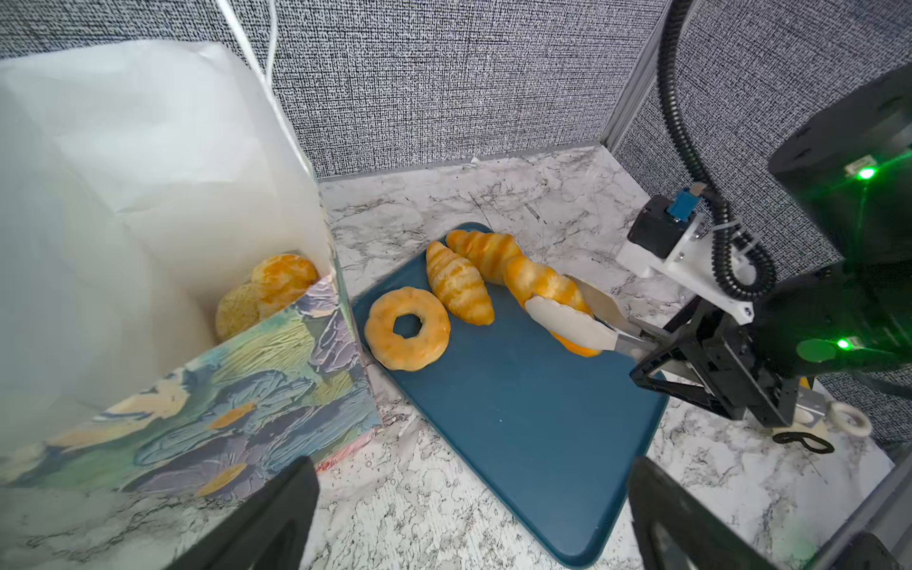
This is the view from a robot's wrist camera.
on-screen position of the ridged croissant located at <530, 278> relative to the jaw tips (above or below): Above.
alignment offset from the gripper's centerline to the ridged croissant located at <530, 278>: Right 7 cm, down 5 cm.
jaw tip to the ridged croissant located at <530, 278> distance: 25 cm.
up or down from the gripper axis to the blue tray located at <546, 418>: Down.
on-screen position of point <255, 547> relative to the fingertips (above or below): Below.
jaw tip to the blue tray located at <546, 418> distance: 32 cm.
